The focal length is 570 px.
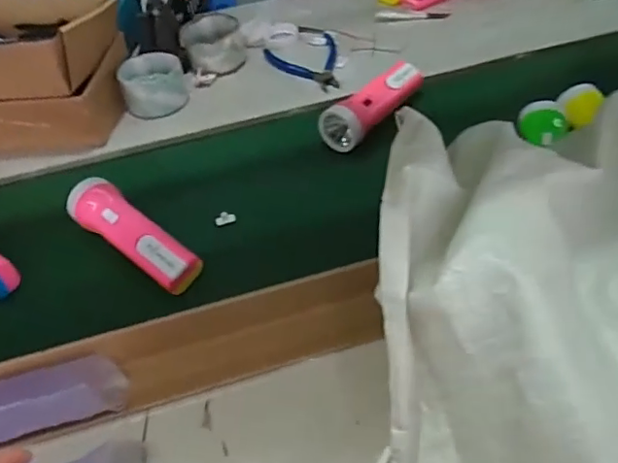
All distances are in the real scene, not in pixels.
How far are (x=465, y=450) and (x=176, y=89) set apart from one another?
0.577 metres

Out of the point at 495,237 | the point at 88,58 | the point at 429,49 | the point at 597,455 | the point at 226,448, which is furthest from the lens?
the point at 429,49

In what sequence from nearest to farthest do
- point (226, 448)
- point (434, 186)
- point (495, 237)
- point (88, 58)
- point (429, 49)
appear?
point (495, 237) < point (434, 186) < point (226, 448) < point (88, 58) < point (429, 49)

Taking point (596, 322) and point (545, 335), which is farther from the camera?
point (596, 322)

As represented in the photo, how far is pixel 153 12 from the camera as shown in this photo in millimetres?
842

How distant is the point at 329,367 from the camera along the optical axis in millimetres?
475

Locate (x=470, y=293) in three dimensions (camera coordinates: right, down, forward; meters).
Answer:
(0.094, 0.036, 0.331)

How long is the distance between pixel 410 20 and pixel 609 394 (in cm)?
70.1

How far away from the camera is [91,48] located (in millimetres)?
689

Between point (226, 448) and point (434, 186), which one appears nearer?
point (434, 186)

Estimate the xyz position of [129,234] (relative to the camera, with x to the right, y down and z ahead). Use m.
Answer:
(-0.179, 0.003, 0.569)

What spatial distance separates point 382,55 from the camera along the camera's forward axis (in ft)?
2.683

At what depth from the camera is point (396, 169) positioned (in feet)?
1.237

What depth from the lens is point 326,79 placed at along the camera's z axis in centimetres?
78.2

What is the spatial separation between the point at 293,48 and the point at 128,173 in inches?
13.06

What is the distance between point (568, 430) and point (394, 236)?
0.140 m

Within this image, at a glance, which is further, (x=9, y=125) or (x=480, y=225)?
(x=9, y=125)

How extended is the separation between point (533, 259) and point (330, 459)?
0.709 ft

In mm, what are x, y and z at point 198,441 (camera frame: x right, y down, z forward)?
(-86, 163, 444)

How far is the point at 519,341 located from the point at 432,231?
9.2cm

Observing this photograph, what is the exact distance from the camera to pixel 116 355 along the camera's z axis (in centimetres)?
47.8

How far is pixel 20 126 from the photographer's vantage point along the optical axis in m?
0.754

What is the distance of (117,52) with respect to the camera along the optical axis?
773mm
